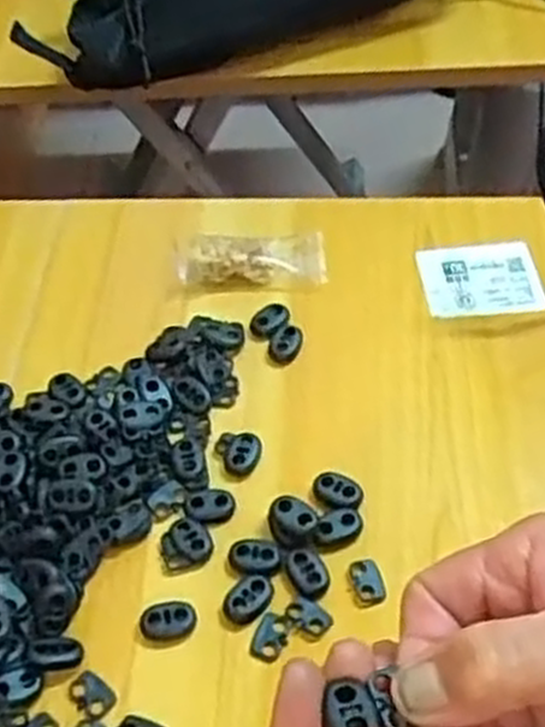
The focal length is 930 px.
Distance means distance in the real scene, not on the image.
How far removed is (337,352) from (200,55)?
0.881 feet

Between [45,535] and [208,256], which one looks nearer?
[45,535]

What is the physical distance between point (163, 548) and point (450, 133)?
3.315ft

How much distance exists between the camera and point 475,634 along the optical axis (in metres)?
0.254

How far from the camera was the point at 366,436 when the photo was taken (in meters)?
0.423

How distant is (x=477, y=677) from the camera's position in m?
0.244

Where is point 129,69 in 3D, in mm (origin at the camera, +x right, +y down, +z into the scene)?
(-92, -189, 593)

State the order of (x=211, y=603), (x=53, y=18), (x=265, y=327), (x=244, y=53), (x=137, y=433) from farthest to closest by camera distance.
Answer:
(x=53, y=18) → (x=244, y=53) → (x=265, y=327) → (x=137, y=433) → (x=211, y=603)

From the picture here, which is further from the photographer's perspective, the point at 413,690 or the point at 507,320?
the point at 507,320

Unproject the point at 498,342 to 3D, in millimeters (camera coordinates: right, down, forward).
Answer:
(112, -11, 464)

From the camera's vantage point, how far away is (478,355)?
459 mm

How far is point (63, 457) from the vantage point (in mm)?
409

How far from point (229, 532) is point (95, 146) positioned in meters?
1.010

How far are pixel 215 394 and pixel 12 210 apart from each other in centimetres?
19.2

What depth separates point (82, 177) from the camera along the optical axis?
4.591 feet

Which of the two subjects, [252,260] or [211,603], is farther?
[252,260]

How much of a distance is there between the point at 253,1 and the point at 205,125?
0.266 m

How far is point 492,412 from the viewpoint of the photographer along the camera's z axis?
0.447 metres

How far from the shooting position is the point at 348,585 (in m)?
0.379

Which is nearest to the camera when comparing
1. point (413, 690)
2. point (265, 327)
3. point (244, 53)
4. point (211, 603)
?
point (413, 690)

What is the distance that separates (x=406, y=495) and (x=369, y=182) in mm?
932

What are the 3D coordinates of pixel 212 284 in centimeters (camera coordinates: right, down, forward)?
(-3.1, -4.1, 48.7)

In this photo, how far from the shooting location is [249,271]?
1.589 feet
